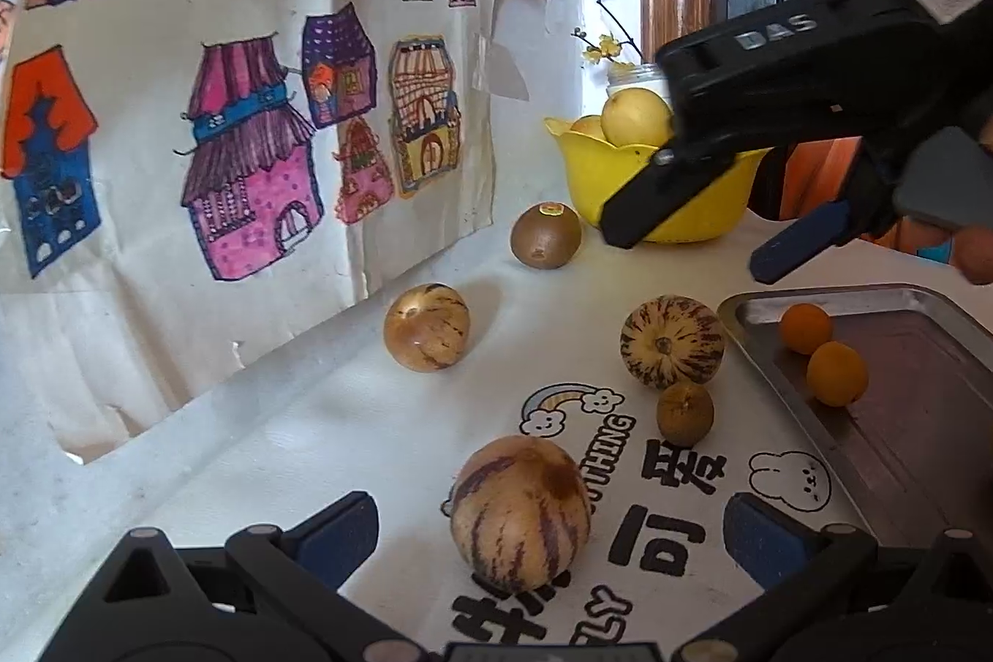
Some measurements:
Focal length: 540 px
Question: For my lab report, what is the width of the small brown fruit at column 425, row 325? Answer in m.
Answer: 0.046

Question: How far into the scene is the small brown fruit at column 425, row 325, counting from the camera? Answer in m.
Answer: 0.275

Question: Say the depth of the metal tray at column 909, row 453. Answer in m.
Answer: 0.228

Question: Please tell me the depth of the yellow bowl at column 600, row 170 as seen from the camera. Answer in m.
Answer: 0.426

